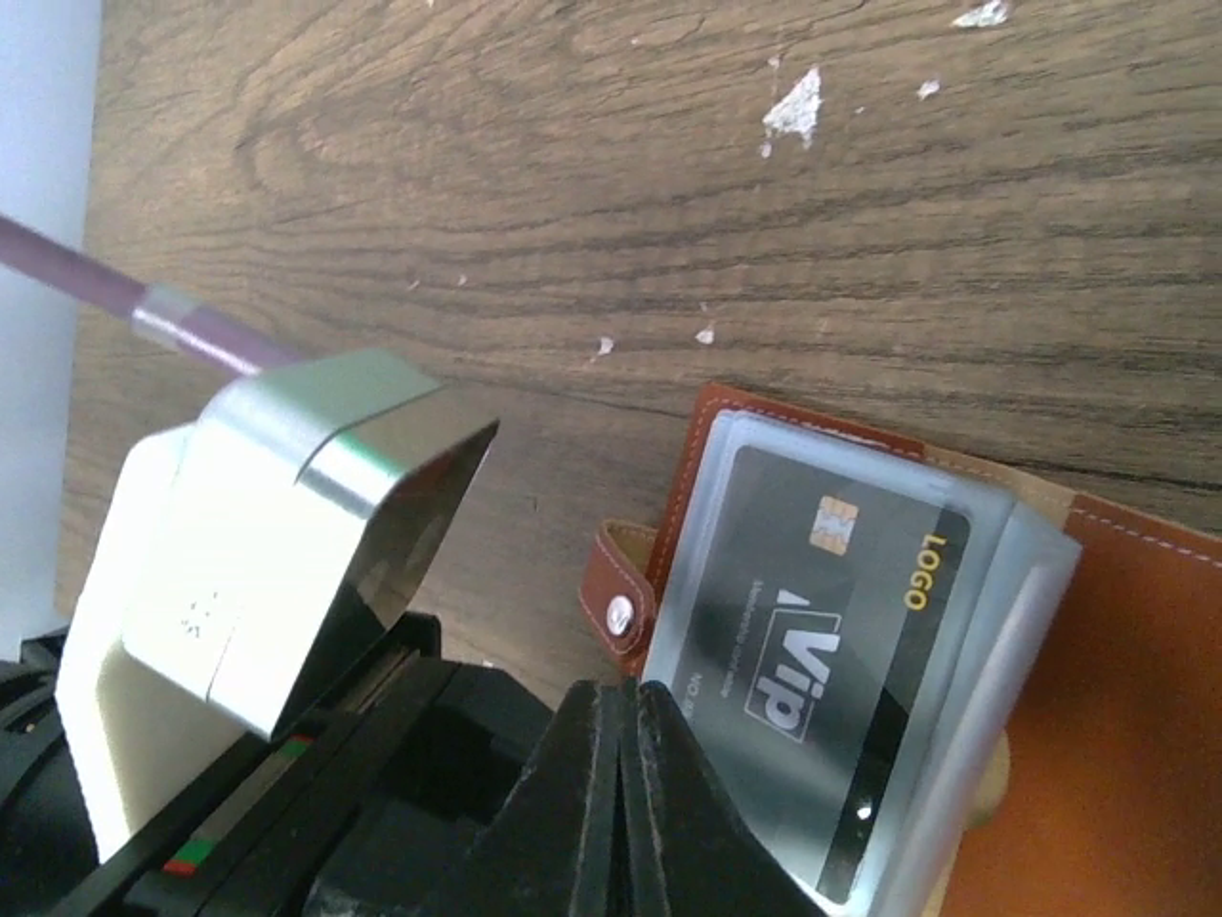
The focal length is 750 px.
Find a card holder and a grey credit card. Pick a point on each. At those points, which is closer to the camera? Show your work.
Card holder: pixel (1104, 826), depth ≈ 13.2 cm
Grey credit card: pixel (829, 574), depth ≈ 15.9 cm
Comparison: 13.2 < 15.9
Closer to the camera: card holder
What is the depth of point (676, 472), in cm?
19.5
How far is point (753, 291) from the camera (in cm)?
18.7
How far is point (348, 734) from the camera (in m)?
0.123
